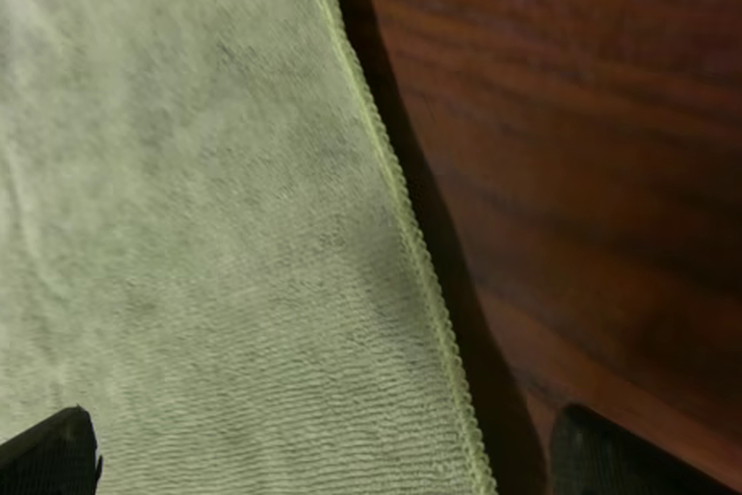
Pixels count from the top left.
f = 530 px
claw tip to the cloth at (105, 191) distance	130 mm.
